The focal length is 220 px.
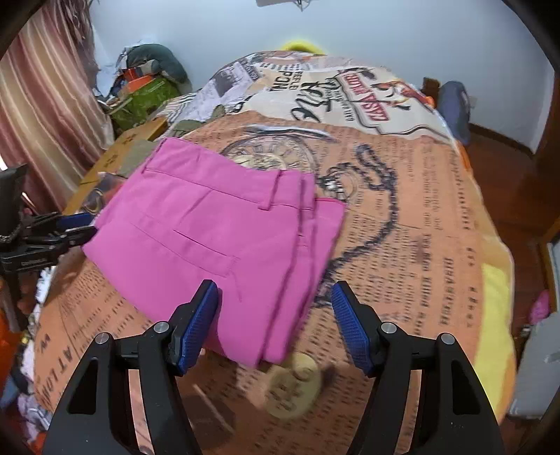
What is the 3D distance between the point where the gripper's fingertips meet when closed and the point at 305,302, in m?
0.021

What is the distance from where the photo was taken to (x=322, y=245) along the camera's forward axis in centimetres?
16.5

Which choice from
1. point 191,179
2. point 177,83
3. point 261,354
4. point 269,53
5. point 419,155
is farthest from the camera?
point 177,83

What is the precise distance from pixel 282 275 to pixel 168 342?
8.1cm

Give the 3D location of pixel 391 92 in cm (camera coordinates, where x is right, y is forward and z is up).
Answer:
(24.2, 32.4, 28.6)

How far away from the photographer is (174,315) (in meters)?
0.082

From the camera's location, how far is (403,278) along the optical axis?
0.150 metres

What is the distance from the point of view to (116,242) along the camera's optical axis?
0.152 m

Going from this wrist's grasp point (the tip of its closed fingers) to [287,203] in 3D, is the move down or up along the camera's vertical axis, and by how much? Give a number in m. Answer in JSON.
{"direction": "up", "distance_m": 0.060}

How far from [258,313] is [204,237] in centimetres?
7.0

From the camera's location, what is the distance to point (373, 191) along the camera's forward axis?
0.712 feet

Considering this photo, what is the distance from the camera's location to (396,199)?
20.5 centimetres

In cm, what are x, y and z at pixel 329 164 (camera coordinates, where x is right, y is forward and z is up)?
(6.7, 24.5, 8.1)

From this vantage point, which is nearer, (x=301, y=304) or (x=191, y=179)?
(x=301, y=304)

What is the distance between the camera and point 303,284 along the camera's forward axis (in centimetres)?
13.5

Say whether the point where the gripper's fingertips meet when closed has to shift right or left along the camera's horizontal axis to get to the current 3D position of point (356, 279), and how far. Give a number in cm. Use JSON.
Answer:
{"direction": "right", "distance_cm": 6.5}

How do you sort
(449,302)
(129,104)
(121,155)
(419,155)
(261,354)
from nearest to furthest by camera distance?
(261,354)
(449,302)
(419,155)
(121,155)
(129,104)

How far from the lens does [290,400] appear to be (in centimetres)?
9.3

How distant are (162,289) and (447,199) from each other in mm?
288

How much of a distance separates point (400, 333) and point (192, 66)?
1.888m

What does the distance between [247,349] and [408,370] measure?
81mm

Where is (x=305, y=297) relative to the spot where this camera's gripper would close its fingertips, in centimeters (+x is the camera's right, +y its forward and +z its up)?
(1.9, 0.2, -0.5)

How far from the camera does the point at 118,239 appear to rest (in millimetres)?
153

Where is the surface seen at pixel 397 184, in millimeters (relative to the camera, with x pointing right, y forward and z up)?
(142, 214, 55)

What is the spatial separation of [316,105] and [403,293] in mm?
339

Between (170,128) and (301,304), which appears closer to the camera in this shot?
(301,304)

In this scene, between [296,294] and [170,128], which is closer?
[296,294]
